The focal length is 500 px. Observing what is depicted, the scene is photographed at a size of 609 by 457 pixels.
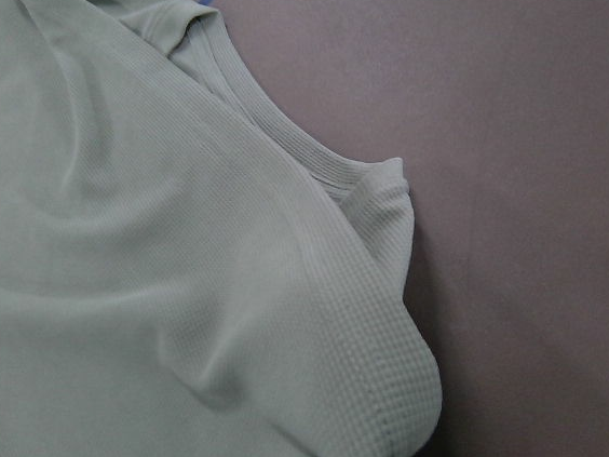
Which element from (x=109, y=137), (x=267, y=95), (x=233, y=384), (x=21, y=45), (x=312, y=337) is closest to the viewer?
(x=312, y=337)

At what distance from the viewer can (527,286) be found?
21.9cm

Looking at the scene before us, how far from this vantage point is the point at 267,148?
0.900 ft

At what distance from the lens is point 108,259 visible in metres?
0.292

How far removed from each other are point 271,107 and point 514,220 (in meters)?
0.146

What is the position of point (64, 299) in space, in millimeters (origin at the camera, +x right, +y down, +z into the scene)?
(-139, 41, 291)

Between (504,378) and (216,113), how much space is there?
20.5 centimetres

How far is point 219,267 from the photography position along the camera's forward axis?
26.5cm

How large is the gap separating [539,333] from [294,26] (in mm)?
214

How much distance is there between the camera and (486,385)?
8.46 inches

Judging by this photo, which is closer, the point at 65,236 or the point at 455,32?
the point at 455,32

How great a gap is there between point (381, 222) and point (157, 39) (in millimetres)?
196

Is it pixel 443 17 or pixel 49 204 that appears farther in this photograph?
pixel 49 204

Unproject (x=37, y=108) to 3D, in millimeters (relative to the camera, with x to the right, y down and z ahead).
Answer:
(-185, -83, 348)

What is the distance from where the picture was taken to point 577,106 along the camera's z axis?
231mm

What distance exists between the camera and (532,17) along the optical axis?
24.9cm

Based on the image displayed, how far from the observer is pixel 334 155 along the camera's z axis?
26.6 cm

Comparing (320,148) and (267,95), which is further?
(267,95)

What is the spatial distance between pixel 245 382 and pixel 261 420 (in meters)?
0.019

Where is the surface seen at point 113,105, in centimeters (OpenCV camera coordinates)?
(-12.1, -7.9, 32.0)

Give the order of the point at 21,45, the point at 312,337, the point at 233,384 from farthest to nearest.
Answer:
the point at 21,45
the point at 233,384
the point at 312,337

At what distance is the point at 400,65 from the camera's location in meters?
0.267

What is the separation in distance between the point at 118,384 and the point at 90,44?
0.753 feet
